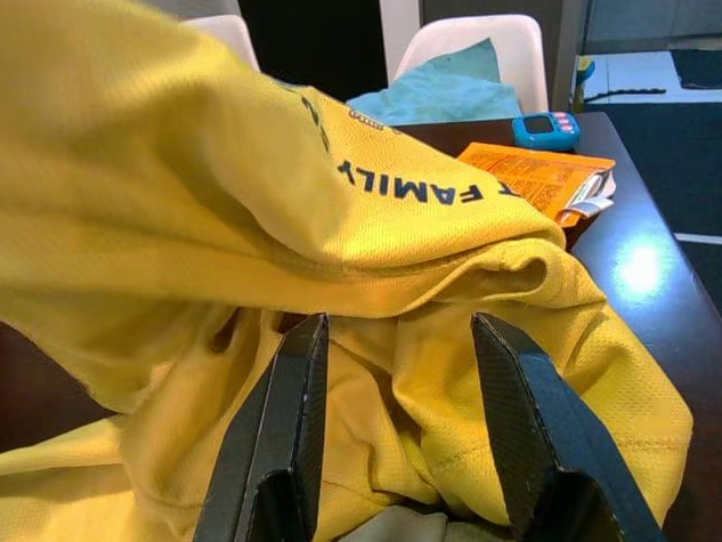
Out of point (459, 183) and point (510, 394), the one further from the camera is point (459, 183).
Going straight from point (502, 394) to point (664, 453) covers 100mm.
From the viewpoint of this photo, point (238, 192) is 115mm away.
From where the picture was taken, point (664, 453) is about 152mm away.
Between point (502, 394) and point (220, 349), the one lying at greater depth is point (220, 349).
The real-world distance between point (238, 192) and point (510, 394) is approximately 77mm.
